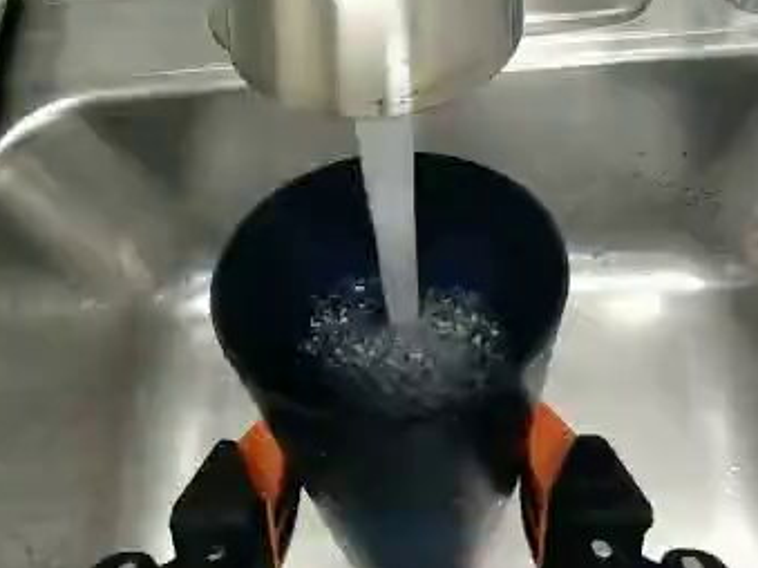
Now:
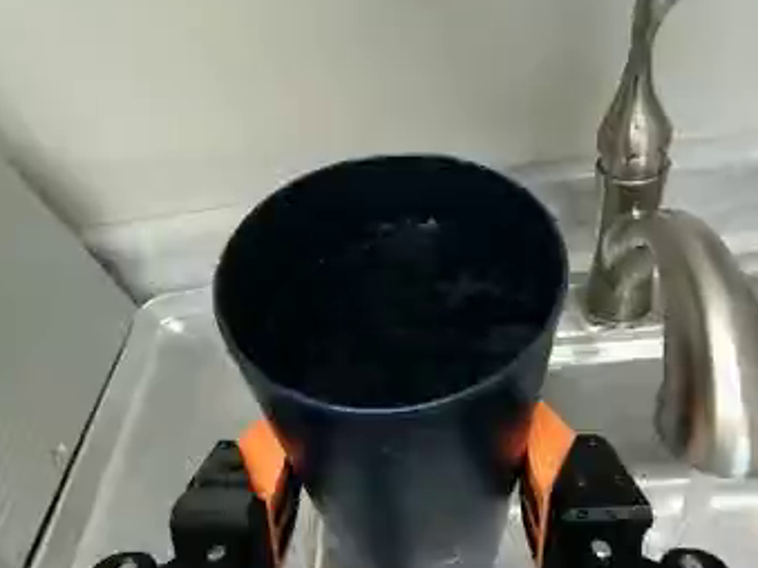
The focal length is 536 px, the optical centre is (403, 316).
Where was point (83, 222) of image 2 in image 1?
out of view
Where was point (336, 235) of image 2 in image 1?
moved
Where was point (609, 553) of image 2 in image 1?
on the gripper
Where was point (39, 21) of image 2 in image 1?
out of view
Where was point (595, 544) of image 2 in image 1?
on the gripper
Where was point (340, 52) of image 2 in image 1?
out of view
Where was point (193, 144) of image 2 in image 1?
out of view
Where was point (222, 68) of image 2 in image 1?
out of view
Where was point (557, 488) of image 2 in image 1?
on the gripper
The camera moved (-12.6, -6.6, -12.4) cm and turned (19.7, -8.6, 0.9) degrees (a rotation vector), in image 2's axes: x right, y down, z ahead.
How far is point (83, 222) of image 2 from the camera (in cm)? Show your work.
In image 1: out of view, so can't triangulate
Depth by eye: about 56.7 cm
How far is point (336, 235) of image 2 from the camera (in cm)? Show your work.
In image 1: it moved, so can't triangulate
Depth by eye: about 15.3 cm
